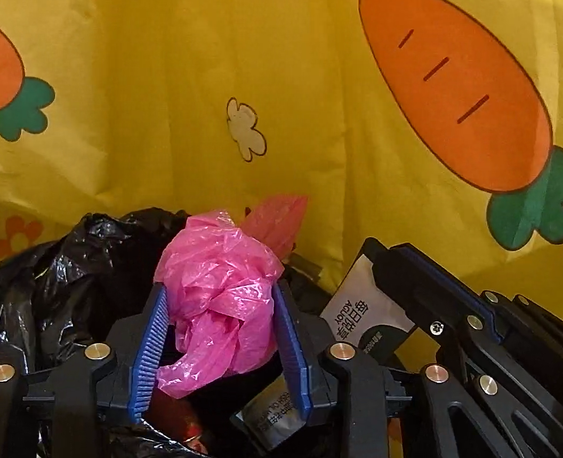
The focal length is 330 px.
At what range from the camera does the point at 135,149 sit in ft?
0.98

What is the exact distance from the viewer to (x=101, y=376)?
65 millimetres

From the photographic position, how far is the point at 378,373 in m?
0.07

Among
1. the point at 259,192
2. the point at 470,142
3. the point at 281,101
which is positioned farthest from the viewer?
the point at 259,192

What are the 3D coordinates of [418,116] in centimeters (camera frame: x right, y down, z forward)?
(7.8, -6.0, 16.1)

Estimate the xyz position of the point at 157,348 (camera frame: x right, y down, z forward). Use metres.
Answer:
(-0.037, 0.037, 0.089)

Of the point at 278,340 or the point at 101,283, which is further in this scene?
the point at 101,283

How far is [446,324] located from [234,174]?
0.30m

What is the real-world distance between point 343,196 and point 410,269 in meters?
0.19

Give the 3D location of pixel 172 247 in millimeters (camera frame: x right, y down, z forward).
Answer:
(-40, 7, 115)

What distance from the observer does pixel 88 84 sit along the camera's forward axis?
210 mm

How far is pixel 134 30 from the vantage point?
0.24 metres

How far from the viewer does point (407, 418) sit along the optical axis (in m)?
0.07

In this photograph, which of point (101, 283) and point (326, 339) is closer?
point (326, 339)

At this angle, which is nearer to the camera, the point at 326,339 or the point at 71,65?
the point at 326,339

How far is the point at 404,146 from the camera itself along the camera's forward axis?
0.595ft

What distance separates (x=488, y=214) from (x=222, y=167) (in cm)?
28.0

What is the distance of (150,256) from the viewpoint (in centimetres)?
23.5

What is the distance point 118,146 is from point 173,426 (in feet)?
0.84

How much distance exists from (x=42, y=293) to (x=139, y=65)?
231 mm

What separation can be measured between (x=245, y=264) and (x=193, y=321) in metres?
0.03

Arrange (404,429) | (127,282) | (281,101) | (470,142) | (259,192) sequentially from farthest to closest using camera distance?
(259,192)
(281,101)
(127,282)
(470,142)
(404,429)

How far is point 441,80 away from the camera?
5.44 inches
